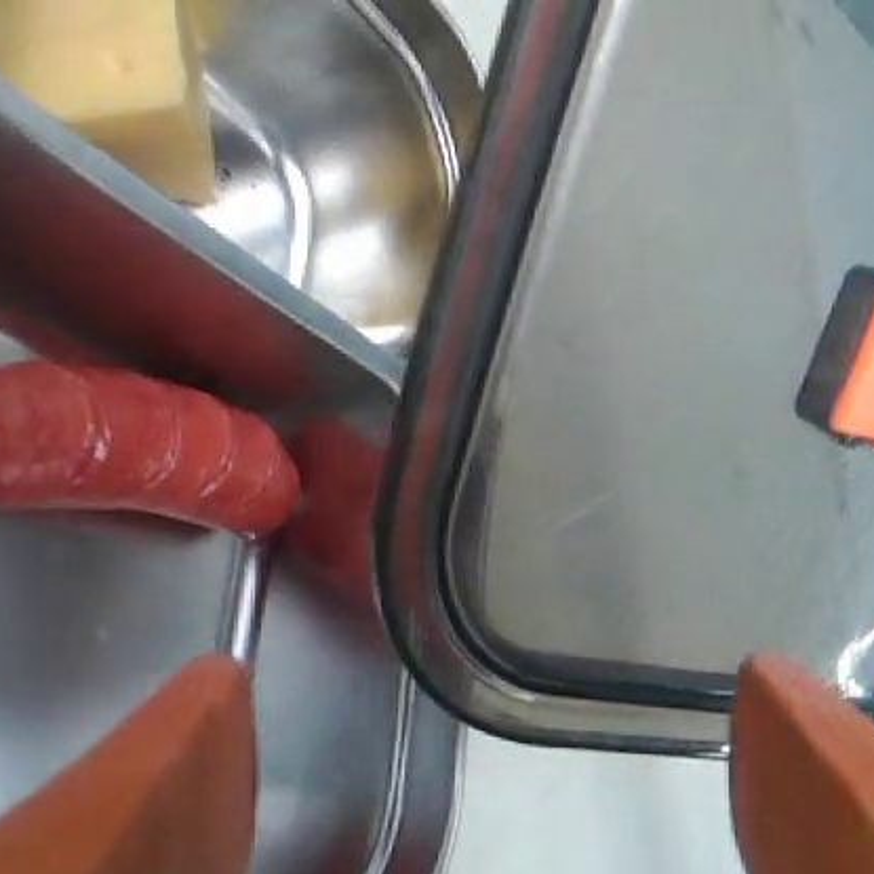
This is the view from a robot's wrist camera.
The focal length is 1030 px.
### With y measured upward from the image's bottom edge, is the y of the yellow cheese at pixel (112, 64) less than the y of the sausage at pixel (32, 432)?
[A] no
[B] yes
A

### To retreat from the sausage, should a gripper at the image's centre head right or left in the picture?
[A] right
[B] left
A

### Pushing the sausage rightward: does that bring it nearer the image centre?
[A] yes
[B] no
A

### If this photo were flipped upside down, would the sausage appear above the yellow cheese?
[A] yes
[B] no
A

